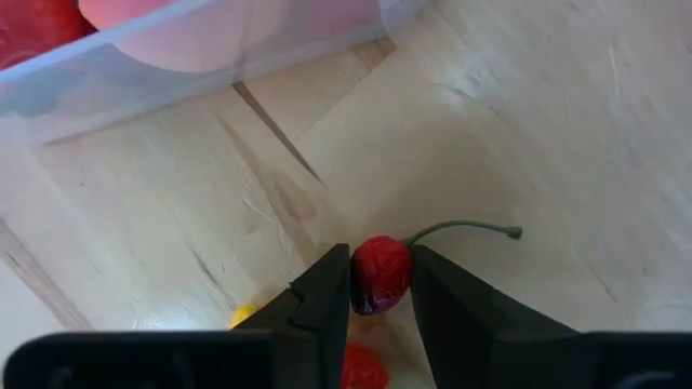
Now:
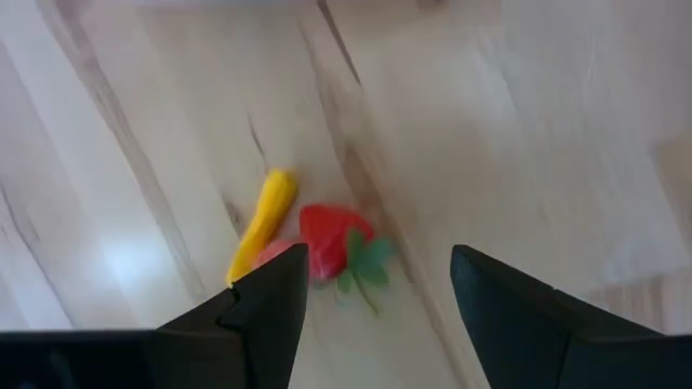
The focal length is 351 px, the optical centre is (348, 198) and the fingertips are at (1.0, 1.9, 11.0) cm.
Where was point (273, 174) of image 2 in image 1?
[240, 308]
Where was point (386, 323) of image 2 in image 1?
out of view
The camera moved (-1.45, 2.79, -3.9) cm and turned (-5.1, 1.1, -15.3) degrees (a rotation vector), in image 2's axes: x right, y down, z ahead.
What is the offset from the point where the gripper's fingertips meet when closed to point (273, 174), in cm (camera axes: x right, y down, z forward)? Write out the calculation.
Match in image 1: (240, 308)
Lens distortion: small
With the camera's turn undone = (240, 308) rotated by (5.1, -1.1, 15.3) degrees = (214, 243)
Disparity in y = 243 - 174 = 69 px
Pixels from centre = 243 - 198 = 45 px
Depth = (focal length * move down - pixels from centre * move ahead) / disparity = (351 * 2.79 - 45 * (-3.9)) / 69 = (979.29 - (-175.5)) / 69 = 1154.79 / 69 = 16.7 cm
Right of the camera = (x - centre x) * depth / focal length = (273 - 348) * 16.7 / 351 = -3.6 cm
Down from the camera = (y - centre y) * depth / focal length = (174 - 198) * 16.7 / 351 = -1.1 cm
Offset = (right, down, depth) - fingertips = (-3.6, -1.1, 16.7) - (1.0, 1.9, 11.0) = (-4.6, -3.0, 5.7) cm
Between the fingers? no
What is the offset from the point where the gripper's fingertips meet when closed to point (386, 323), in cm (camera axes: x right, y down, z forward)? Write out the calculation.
Match in image 1: out of view, so can't triangulate
Depth by eye ≈ 16.6 cm
Right of the camera = (x - centre x) * depth / focal length = (386 - 348) * 16.6 / 351 = 1.8 cm
Down from the camera = (y - centre y) * depth / focal length = (323 - 198) * 16.6 / 351 = 5.9 cm
Offset = (right, down, depth) - fingertips = (1.8, 5.9, 16.6) - (1.0, 1.9, 11.0) = (0.8, 4.0, 5.6) cm
Between the fingers? no
